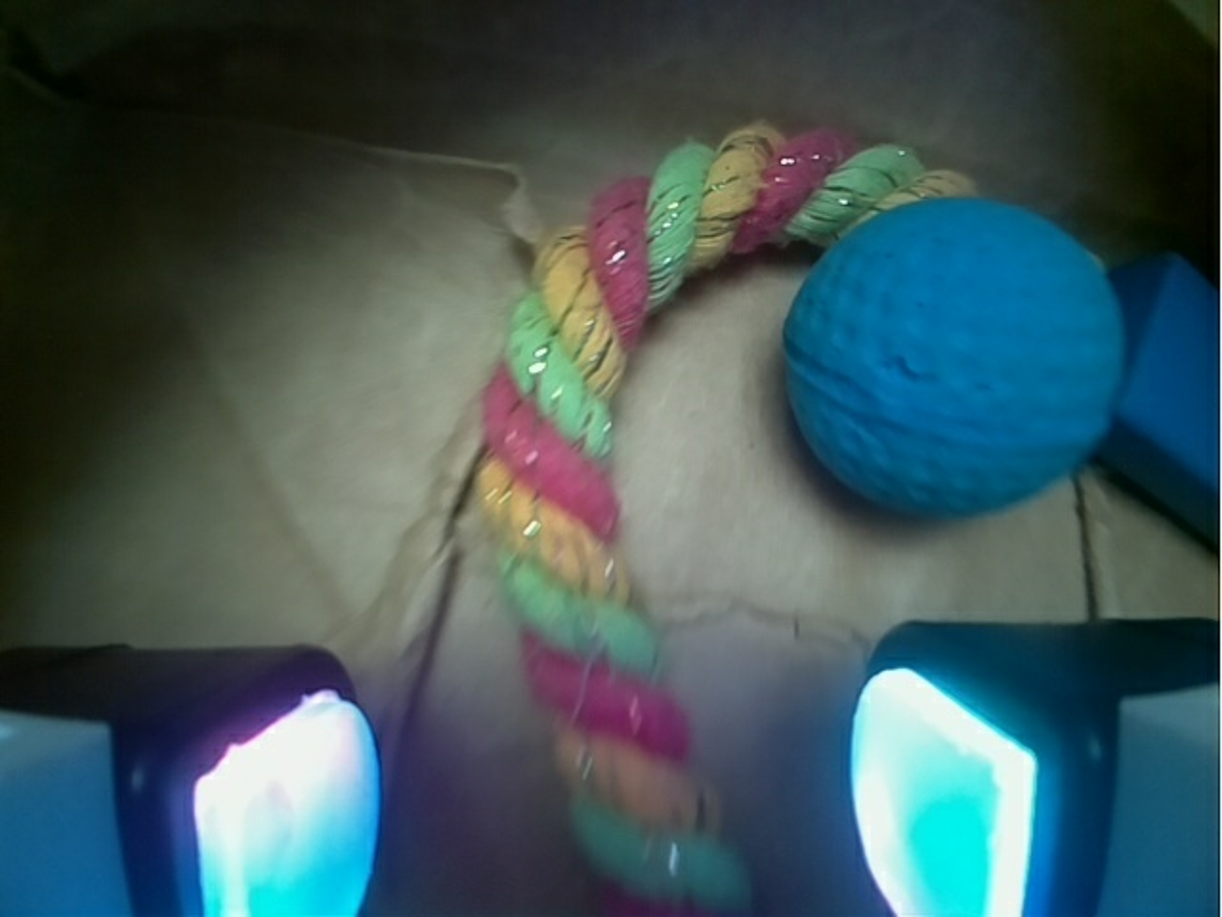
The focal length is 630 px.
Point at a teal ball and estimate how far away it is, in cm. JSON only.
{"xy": [951, 356], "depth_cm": 6.6}
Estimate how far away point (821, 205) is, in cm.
9.0
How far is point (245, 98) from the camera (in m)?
0.101
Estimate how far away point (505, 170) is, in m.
0.100
